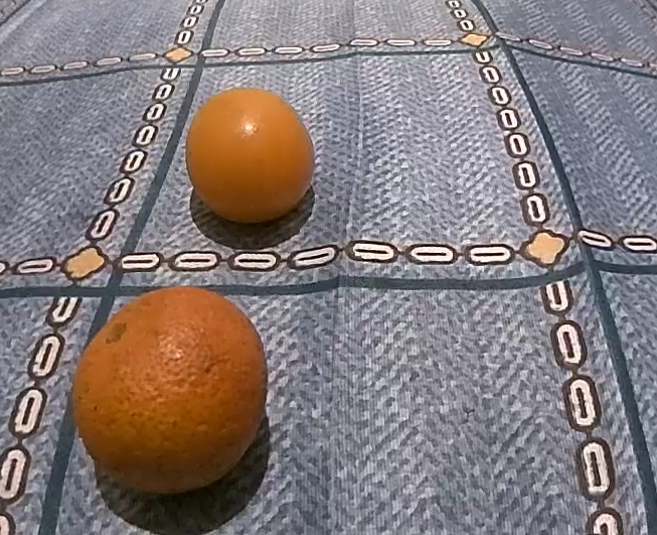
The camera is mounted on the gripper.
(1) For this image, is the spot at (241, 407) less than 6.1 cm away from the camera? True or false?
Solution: False.
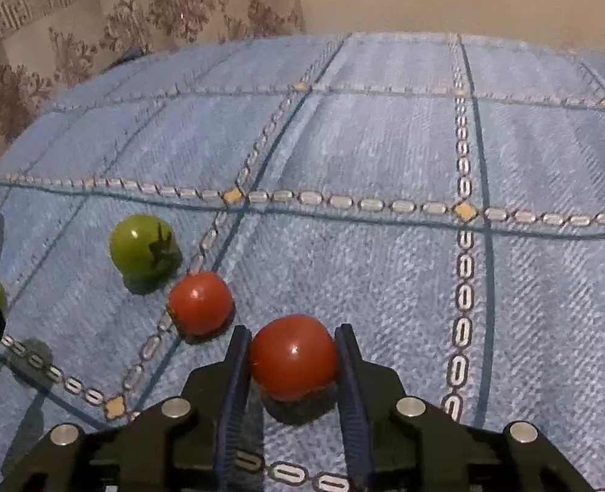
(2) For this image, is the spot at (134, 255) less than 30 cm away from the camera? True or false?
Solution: True.
